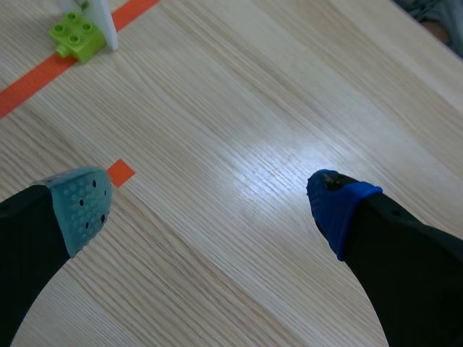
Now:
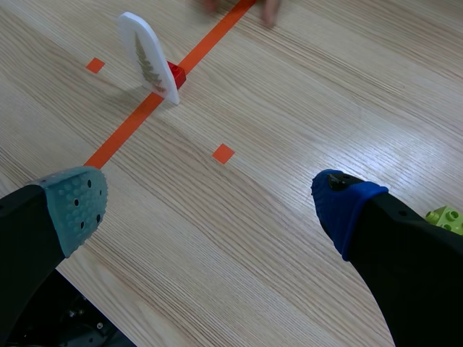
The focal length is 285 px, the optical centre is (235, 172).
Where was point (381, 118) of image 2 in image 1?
[316, 151]
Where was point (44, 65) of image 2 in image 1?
out of view
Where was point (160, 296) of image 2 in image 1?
out of view
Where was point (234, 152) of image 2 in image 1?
[133, 172]
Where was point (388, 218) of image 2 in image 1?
on the gripper
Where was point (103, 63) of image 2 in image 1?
out of view
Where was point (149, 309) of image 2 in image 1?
out of view
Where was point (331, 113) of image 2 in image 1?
[262, 136]
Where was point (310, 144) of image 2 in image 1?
[231, 173]
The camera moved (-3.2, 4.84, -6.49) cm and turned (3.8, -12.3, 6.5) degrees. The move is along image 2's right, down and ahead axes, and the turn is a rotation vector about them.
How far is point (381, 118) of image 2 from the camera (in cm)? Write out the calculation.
In image 1: (316, 151)
Lens distortion: small
Without the rotation = (316, 151) rotated by (-3.8, 12.3, -6.5) degrees = (385, 155)
Disparity in y = 155 - 118 = 37 px
Pixels from centre = 155 - 172 = -17 px
Depth = (focal length · move down - pixels from centre · move ahead) / disparity = (285 · 4.84 - (-17) · (-6.49)) / 37 = (1379.4 - 110.33) / 37 = 1269.07 / 37 = 34.3 cm
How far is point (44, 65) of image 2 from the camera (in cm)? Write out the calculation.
In image 1: out of view, so can't triangulate
Estimated depth ≈ 38.3 cm
